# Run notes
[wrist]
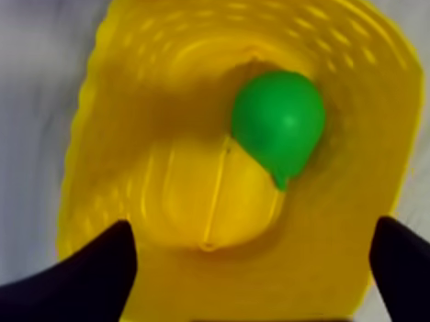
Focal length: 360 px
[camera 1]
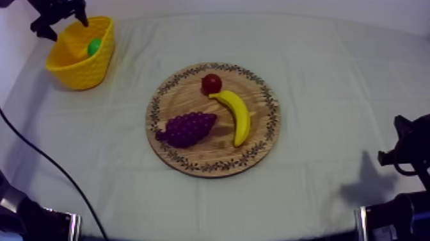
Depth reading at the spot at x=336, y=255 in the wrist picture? 0.230 m or so.
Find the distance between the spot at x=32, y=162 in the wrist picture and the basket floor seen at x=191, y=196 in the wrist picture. 0.145 m or so.
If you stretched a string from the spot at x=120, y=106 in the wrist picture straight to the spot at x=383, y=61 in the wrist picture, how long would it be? Best guess: 0.165 m.
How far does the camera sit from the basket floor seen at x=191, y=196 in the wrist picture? 0.292 m.
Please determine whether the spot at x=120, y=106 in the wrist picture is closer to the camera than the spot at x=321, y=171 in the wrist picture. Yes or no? yes
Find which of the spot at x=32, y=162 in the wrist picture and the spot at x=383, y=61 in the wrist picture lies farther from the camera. The spot at x=32, y=162 in the wrist picture is farther.
